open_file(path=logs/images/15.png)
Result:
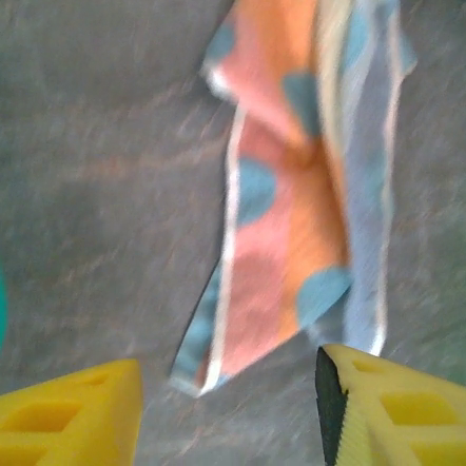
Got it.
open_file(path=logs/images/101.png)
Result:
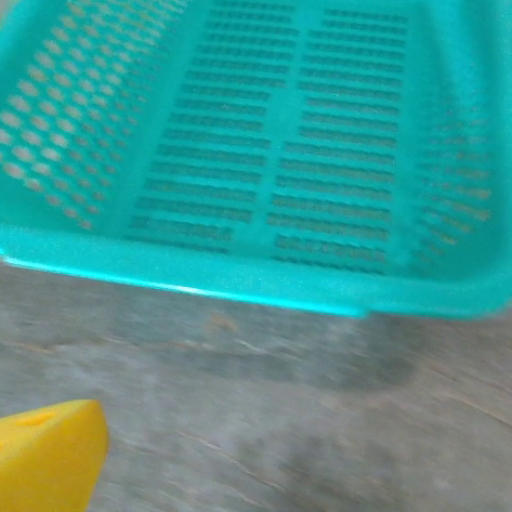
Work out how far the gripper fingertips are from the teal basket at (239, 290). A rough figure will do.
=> Approximately 7 centimetres.
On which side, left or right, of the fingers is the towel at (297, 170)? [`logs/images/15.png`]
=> Right, judging by the image.
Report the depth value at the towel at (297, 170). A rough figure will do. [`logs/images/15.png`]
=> About 25 centimetres.
